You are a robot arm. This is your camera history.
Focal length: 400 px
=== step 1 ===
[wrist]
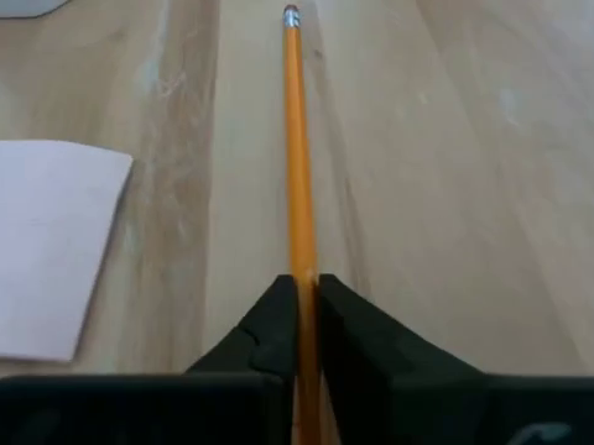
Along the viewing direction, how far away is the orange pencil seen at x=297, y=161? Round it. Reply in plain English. It's 13 cm away.
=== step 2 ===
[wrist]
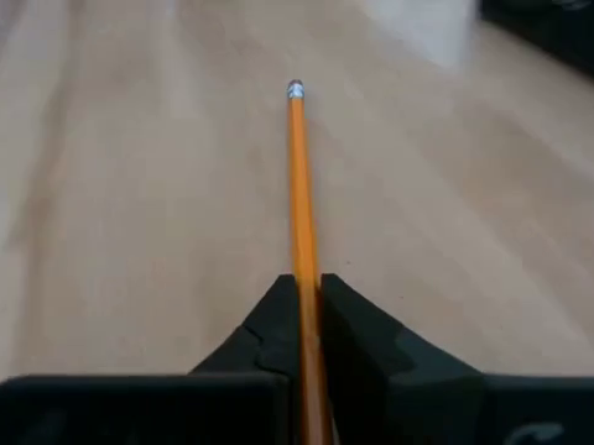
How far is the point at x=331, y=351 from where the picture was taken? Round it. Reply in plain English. 9 cm, roughly.
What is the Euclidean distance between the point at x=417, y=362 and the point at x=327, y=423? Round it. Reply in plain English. approx 3 cm
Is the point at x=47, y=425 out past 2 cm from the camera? Yes.
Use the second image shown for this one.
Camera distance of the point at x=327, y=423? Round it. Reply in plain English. Approximately 8 cm.
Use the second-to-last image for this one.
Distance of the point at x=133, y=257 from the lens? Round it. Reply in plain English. About 12 cm from the camera.
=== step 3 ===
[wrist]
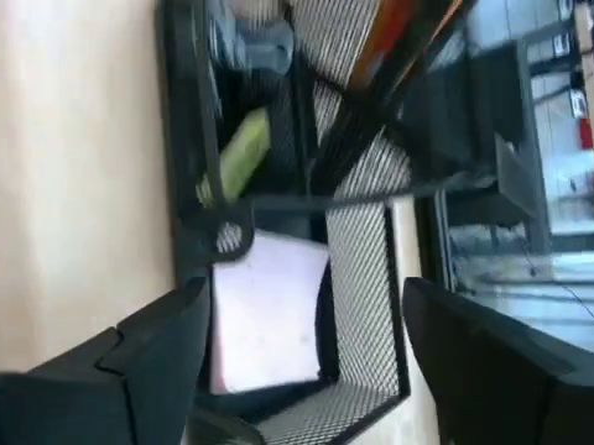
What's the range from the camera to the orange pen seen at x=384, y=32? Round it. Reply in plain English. Around 17 cm.
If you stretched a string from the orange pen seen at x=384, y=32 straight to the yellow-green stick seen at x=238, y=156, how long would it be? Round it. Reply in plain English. My estimate is 8 cm.
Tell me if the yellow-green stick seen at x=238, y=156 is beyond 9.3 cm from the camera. Yes.
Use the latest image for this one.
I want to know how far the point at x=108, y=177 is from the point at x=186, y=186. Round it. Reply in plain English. I get 3 cm.
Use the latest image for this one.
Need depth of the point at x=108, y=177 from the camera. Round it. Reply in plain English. It's roughly 15 cm from the lens.
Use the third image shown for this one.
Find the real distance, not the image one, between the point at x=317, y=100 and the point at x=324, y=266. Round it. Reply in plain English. I'd say 9 cm.
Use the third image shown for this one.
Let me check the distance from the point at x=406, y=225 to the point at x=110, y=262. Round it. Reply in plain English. roughly 25 cm
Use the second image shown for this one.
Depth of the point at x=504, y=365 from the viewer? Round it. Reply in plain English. That's 11 cm.
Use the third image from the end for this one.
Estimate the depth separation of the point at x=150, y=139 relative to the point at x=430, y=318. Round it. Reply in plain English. My estimate is 3 cm.
